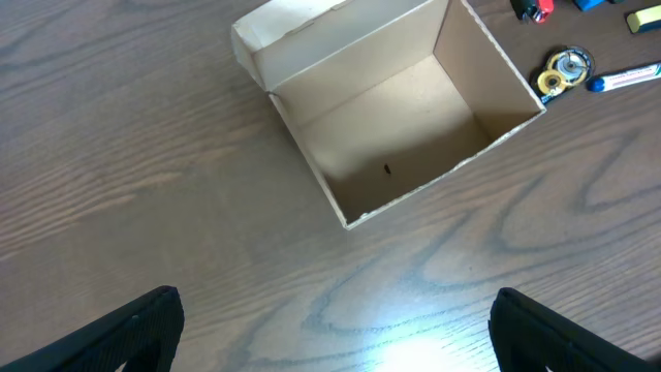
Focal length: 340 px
For alignment with the blue-capped marker @ <611, 82>, the direction of travel is right.
To aim directly at the blue-capped marker @ <611, 82>, the end effector must shift, in its own camera frame, up.
